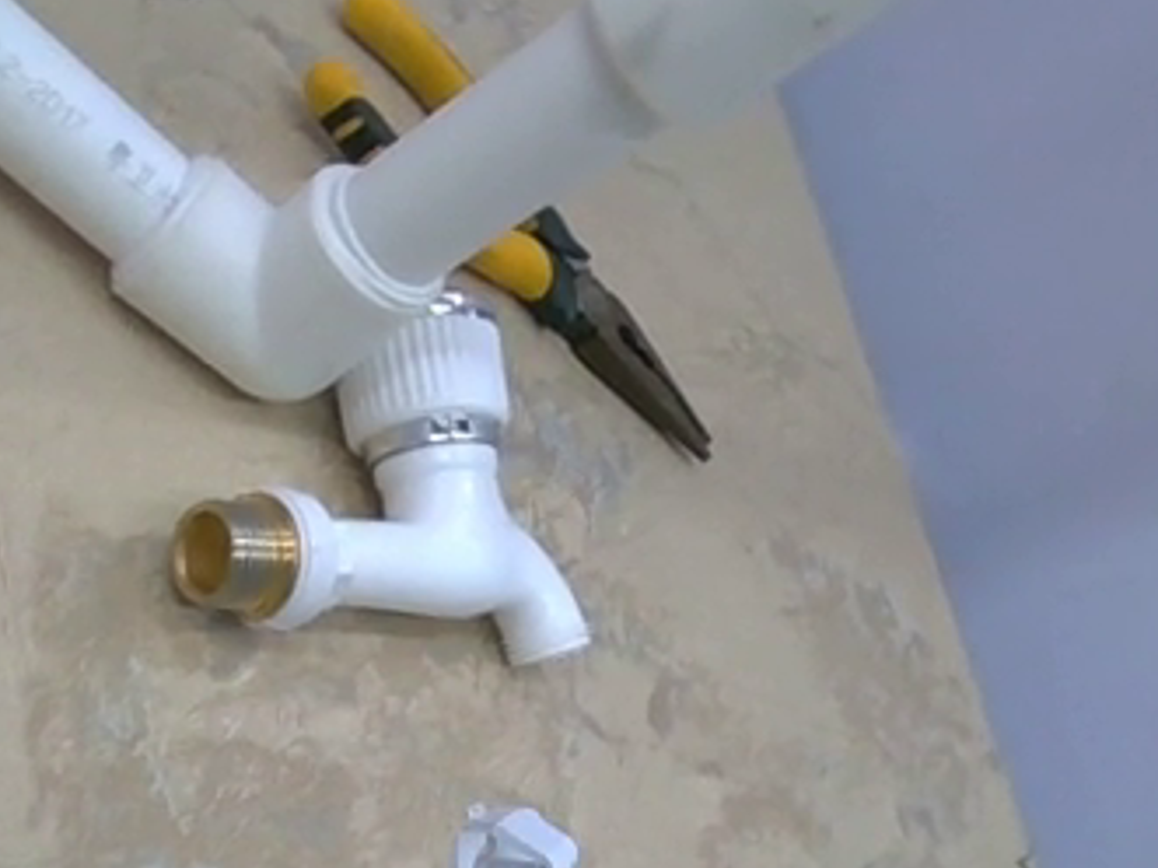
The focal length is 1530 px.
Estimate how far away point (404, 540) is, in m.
0.311
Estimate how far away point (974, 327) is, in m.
0.631
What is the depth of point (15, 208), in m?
0.297
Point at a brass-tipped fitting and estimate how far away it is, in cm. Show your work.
Pixel: (232, 558)
Opposite edges: (236, 498), (236, 614)
Size in the image = 614 - 498 = 116 px
Actual size ~ 2.1 cm
Distance = focal length * actual size / size in the image = 1530 * 2.1 / 116 = 27.7 cm
